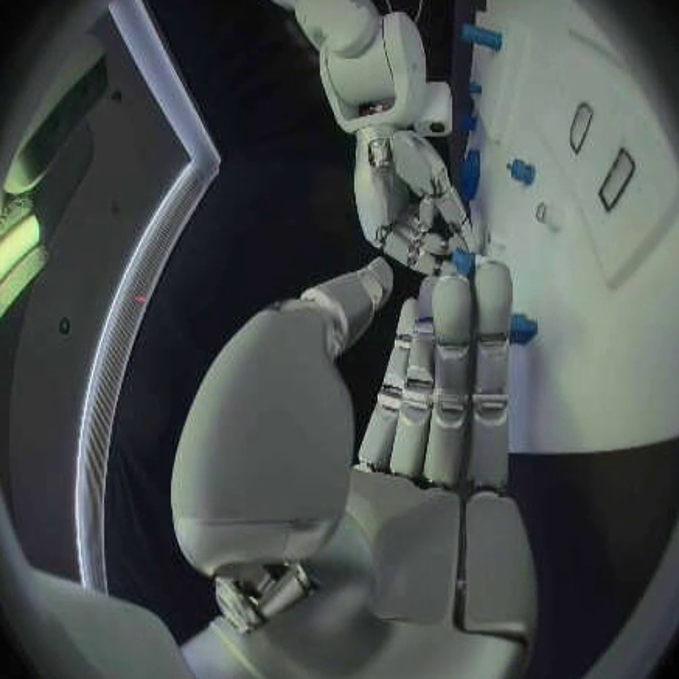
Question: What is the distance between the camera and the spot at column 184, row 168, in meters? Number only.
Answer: 1.026

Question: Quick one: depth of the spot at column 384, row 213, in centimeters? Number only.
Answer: 18.9

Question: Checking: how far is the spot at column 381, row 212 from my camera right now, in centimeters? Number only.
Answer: 18.9

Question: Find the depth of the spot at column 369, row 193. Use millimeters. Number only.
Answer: 184

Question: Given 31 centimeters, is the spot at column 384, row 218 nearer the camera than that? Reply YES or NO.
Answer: YES

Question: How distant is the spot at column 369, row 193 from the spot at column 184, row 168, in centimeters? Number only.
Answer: 160.0

